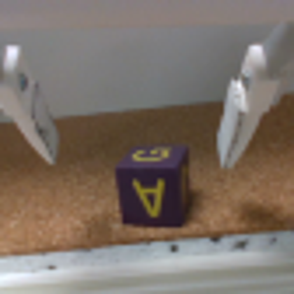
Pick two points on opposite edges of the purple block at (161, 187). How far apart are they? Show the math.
Actual size ≈ 3.5 cm
Endpoints: (120, 187), (187, 187)
Apparent size = 187 − 120 = 67 px
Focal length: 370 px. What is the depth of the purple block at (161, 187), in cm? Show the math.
Distance = focal length × actual size ÷ apparent size = 370 × 3.5 ÷ 67 = 19.3 cm
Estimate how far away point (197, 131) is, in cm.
35.9
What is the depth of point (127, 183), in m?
0.196
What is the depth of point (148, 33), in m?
0.447
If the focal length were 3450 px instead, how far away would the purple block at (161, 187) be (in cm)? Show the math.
Distance = focal length × actual size ÷ apparent size = 3450 × 3.5 ÷ 67 = 180.2 cm
